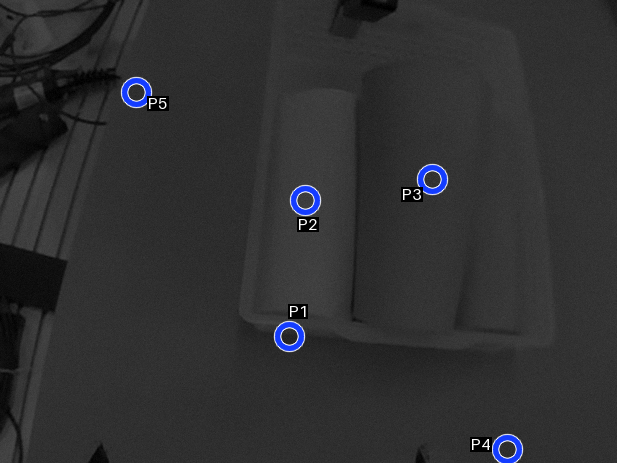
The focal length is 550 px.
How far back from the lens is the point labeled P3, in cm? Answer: 31.7
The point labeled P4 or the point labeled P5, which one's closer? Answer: point labeled P4
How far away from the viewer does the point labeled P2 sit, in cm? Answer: 35.9
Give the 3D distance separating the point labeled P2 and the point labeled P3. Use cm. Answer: 8.6
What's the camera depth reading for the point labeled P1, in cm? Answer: 39.9
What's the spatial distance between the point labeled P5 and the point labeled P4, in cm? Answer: 44.8
